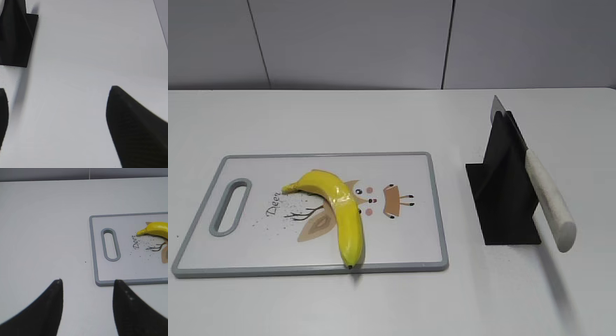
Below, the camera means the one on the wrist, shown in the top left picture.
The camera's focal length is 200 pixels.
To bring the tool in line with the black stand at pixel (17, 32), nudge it left.
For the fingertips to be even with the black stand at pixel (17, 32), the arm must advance 0.301 m.
